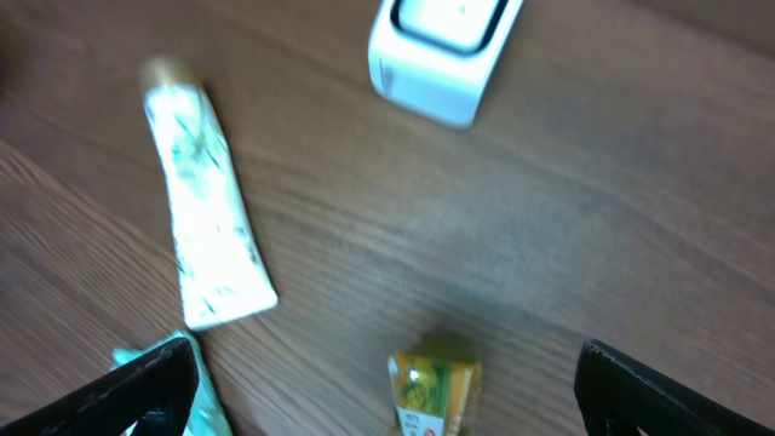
**Question:** If you push the white toothpaste tube sideways from its right side, as seen from the camera, does it move away from the gripper or toward the gripper?
**Answer:** Away from the gripper

**Question:** If an editor dragged the two together until they overlapped, respecting occlusion by depth, which of the yellow Pokka green tea packet at pixel 437,369 or the white toothpaste tube would stay fully visible?
**Answer:** The yellow Pokka green tea packet

**Question:** Suppose the picture is shown in a mirror. Does the white toothpaste tube then appear on the right?
**Answer:** Yes

**Question:** Would a student be correct in claiming the camera is closer to the yellow Pokka green tea packet at pixel 437,369 than to the white toothpaste tube?
**Answer:** Yes

